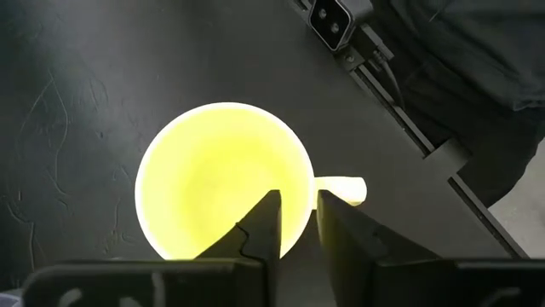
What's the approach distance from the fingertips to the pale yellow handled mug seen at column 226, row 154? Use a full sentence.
Along where the gripper points, the separation between its tips and the pale yellow handled mug seen at column 226, row 154 is 7.1 cm.

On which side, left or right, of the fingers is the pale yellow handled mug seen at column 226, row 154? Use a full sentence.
With the gripper as reference, the pale yellow handled mug seen at column 226, row 154 sits to the left.

